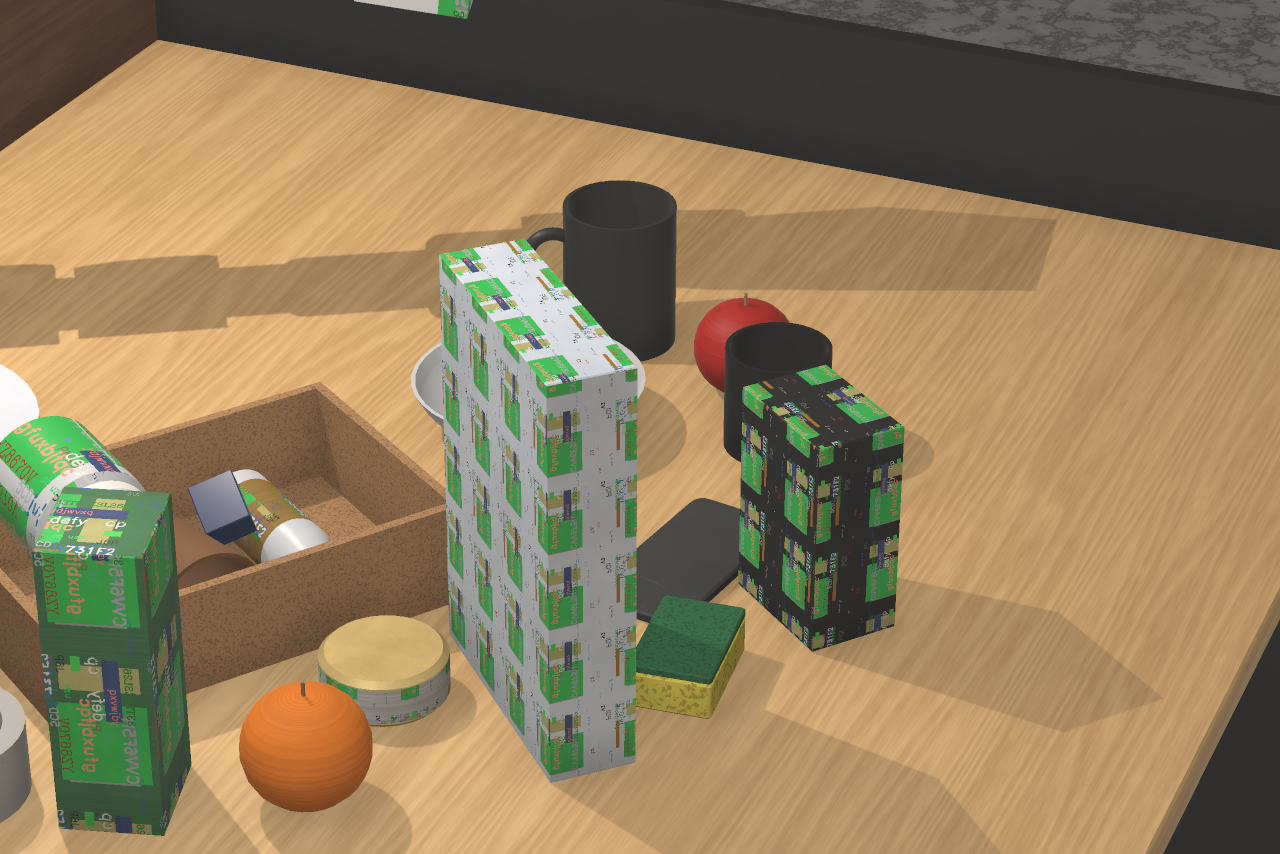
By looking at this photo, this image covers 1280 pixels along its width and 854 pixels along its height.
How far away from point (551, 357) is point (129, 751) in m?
0.349

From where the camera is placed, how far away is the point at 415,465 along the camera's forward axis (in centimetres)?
231.2

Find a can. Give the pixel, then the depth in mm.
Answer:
[388, 667], 2170 mm

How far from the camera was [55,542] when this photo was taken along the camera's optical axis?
1986mm

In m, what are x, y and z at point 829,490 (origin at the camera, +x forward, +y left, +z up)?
(2.193, -0.122, -0.041)

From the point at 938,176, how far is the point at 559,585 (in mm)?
918

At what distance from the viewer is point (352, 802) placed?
82.80 inches

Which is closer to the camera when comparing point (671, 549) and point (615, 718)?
point (615, 718)

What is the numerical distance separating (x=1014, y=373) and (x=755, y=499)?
0.388 m

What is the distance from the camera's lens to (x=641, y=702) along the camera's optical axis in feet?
7.183

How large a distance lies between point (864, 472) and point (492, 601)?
256mm

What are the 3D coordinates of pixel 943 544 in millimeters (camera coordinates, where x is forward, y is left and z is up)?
(2370, -212, -82)

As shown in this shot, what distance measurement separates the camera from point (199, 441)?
236.8 cm

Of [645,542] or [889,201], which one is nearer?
[645,542]

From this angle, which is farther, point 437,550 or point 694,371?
point 694,371

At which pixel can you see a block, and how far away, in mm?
(222, 508), 2273 mm

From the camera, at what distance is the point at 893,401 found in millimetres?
2546

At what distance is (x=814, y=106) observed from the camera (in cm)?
288.1

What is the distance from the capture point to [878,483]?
2212 millimetres
